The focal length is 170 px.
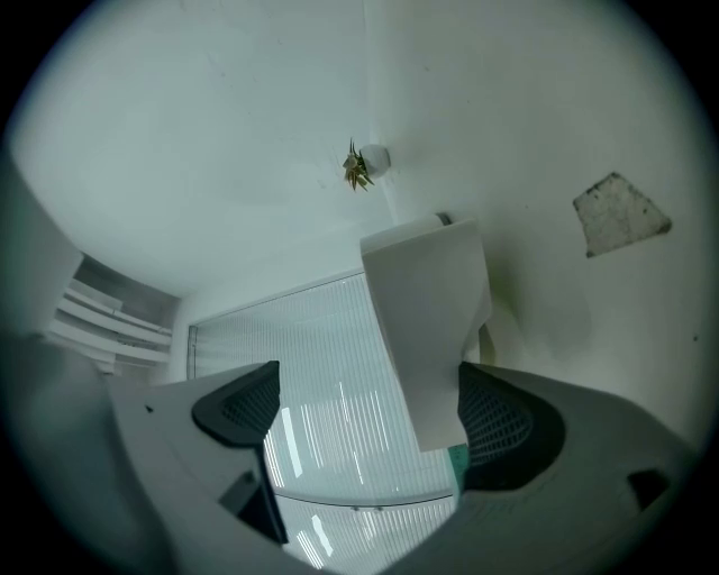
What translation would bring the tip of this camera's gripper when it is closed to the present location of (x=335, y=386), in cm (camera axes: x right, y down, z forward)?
(-10.3, 37.1, 53.9)

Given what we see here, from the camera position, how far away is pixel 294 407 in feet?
2.133

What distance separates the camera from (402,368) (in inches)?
3.28

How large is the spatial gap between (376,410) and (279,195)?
2.942ft

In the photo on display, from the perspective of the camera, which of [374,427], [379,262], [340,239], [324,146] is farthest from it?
[340,239]

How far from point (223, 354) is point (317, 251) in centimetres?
85.6

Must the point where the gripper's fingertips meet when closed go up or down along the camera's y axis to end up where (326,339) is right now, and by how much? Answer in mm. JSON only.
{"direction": "down", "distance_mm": 183}

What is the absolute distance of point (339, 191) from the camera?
571 mm

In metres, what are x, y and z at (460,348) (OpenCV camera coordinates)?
(0.055, 0.035, 0.084)

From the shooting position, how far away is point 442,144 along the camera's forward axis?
3.82 inches

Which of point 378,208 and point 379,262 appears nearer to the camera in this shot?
point 379,262

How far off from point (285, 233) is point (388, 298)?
77.9 cm

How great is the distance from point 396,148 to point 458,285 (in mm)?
242

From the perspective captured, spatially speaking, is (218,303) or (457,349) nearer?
(457,349)

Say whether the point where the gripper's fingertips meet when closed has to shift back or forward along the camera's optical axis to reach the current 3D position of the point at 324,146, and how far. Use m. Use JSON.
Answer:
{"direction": "forward", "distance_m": 0.303}

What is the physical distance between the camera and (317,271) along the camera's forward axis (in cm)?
79.3

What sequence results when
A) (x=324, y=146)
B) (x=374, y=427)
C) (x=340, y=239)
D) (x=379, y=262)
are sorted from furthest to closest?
(x=340, y=239) > (x=374, y=427) > (x=324, y=146) > (x=379, y=262)

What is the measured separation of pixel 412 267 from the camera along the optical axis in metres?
0.072

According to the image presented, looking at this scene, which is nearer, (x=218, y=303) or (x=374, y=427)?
(x=374, y=427)

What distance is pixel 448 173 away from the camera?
10.8 centimetres

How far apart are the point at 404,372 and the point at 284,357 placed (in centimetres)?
80.9

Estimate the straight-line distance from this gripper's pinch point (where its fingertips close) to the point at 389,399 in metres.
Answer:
0.631

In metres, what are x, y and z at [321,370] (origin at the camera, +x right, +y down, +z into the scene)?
(-0.171, 0.364, 0.678)

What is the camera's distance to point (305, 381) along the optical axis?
2.224 ft

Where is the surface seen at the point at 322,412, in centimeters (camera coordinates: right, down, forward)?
(-16.6, 54.6, 62.0)

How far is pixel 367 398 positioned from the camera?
0.606m

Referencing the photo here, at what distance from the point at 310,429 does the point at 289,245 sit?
2.878ft
